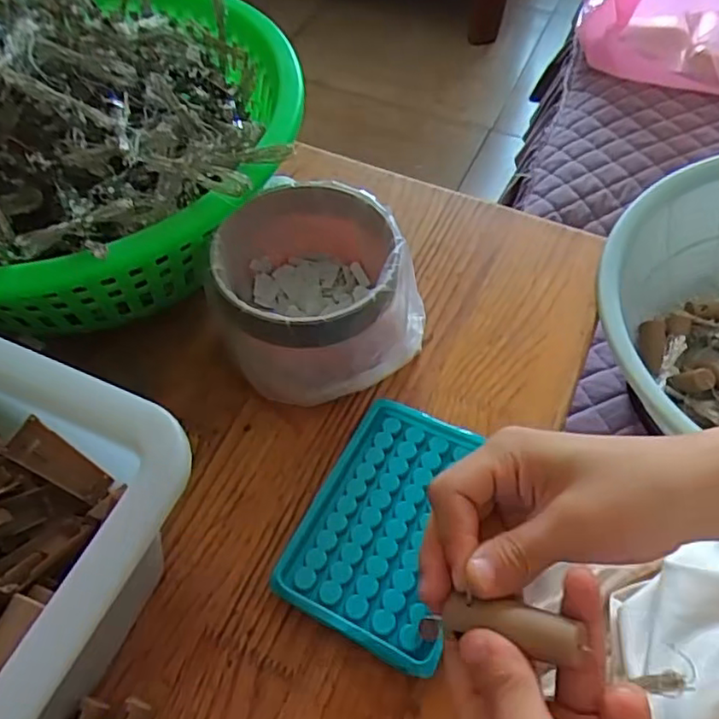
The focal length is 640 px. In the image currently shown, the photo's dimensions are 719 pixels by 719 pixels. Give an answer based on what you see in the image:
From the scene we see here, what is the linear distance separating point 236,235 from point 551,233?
0.25 metres

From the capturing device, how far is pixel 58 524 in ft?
0.97

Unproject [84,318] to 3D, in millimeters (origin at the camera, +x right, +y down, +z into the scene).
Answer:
(-173, -26, 401)

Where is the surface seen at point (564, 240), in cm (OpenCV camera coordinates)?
(16.1, -9.4, 50.1)

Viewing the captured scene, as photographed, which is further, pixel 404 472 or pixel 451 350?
pixel 451 350

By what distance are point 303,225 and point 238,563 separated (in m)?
0.22

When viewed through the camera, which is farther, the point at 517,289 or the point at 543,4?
the point at 543,4

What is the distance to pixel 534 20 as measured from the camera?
5.730 feet

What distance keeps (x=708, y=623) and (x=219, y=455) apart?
281 millimetres

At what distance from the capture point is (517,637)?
228mm

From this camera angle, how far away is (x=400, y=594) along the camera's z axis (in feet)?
1.10

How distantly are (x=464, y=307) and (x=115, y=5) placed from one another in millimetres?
371

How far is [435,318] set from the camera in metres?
0.46

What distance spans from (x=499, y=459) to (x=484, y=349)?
7.87 inches

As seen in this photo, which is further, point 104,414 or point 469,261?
point 469,261

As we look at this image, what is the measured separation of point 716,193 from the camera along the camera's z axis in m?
0.53

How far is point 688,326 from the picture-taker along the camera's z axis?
54.2 cm

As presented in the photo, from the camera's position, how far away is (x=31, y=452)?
0.29 meters

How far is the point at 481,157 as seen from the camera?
1.43 metres

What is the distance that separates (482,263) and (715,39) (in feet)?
1.58

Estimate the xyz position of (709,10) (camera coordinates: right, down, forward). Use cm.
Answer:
(41.6, -41.5, 75.8)

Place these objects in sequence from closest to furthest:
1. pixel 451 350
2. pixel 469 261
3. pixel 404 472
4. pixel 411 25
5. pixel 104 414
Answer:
pixel 104 414 < pixel 404 472 < pixel 451 350 < pixel 469 261 < pixel 411 25

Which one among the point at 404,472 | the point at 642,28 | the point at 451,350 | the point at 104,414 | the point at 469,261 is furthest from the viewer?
the point at 642,28
